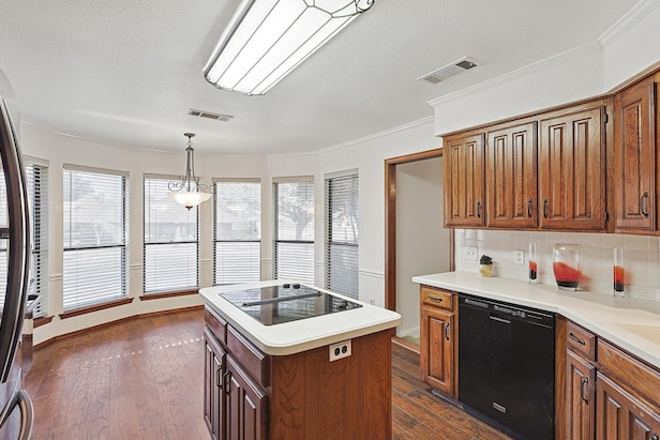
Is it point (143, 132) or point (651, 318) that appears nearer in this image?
point (651, 318)

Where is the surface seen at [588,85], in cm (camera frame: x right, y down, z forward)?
(163, -85, 225)

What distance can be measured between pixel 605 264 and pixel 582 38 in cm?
153

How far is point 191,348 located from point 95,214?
7.38 ft

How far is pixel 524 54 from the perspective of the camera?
7.52ft

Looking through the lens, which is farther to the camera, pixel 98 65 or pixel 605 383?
pixel 98 65

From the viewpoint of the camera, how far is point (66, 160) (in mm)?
4381

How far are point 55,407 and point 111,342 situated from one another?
1.51 m

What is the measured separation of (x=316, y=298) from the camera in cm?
233

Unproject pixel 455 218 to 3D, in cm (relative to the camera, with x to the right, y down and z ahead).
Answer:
(110, -1, 313)

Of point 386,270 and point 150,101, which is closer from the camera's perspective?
point 150,101

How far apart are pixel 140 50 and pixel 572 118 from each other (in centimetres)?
280

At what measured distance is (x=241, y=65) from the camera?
224 cm

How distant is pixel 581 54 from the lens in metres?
2.24

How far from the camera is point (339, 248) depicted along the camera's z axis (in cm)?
511

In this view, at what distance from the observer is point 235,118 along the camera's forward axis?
3683 mm

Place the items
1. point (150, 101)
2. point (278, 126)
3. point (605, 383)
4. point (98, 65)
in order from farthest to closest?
1. point (278, 126)
2. point (150, 101)
3. point (98, 65)
4. point (605, 383)

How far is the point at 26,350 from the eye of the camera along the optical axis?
1.11m

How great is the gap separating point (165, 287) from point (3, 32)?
4.17 metres

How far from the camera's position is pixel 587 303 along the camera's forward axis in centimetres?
224

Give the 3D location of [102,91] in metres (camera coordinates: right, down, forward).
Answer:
(-1.84, -1.04, 2.89)

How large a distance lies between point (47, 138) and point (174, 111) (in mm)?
1863

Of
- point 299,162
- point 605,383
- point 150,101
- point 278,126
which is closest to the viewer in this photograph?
point 605,383
